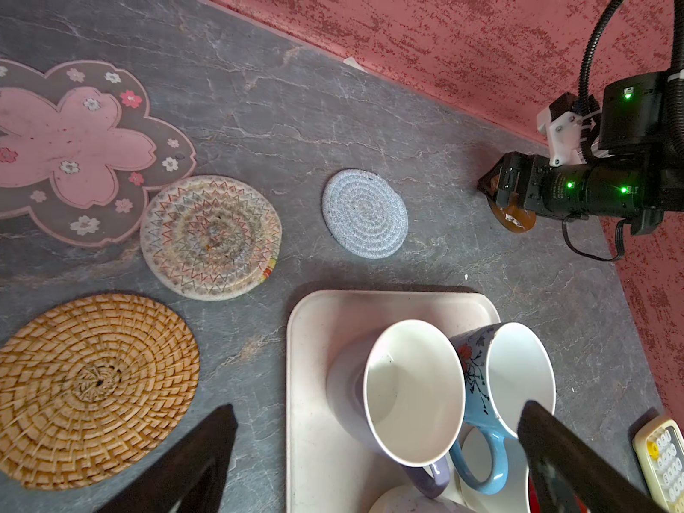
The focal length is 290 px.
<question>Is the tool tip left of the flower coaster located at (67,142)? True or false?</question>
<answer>false</answer>
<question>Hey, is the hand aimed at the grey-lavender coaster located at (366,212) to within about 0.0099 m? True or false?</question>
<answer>false</answer>
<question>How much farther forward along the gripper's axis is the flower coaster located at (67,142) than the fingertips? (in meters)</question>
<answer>0.173</answer>
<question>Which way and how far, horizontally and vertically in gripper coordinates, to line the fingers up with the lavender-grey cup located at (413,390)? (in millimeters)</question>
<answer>35 to the right, 133 down</answer>
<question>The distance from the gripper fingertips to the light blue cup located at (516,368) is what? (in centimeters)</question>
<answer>21.4</answer>
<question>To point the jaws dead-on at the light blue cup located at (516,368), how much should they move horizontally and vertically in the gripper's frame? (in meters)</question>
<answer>0.128 to the right, 0.115 down</answer>
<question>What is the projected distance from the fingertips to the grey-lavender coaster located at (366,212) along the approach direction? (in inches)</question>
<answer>10.1</answer>
